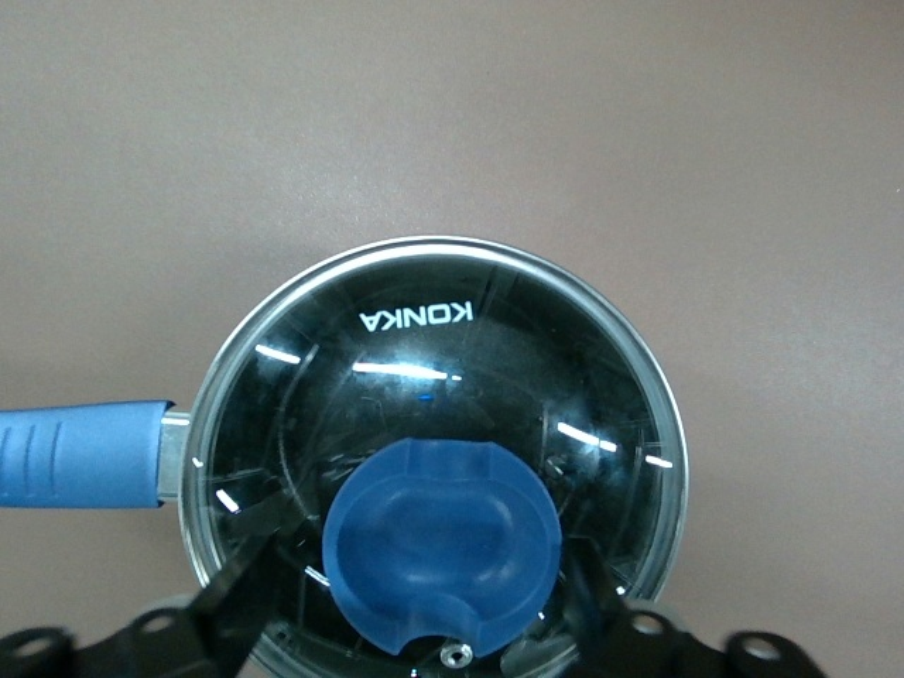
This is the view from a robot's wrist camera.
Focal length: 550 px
grip width for the blue lid knob at <442, 544> (m):
0.059
range to the blue lid knob at <442, 544> (m):
0.137
